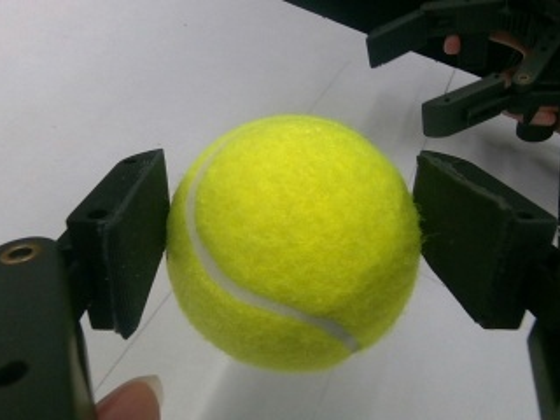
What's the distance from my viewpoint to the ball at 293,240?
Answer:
The camera is 6.7 centimetres from the ball at 293,240.
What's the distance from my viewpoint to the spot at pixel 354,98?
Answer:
The camera is 33.6 centimetres from the spot at pixel 354,98.
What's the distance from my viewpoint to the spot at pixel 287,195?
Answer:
The camera is 6.9 centimetres from the spot at pixel 287,195.
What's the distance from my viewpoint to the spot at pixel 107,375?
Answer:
The camera is 17.1 centimetres from the spot at pixel 107,375.
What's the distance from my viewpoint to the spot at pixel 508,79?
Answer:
The camera is 20.8 centimetres from the spot at pixel 508,79.
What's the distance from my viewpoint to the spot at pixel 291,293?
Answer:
The camera is 6.8 centimetres from the spot at pixel 291,293.
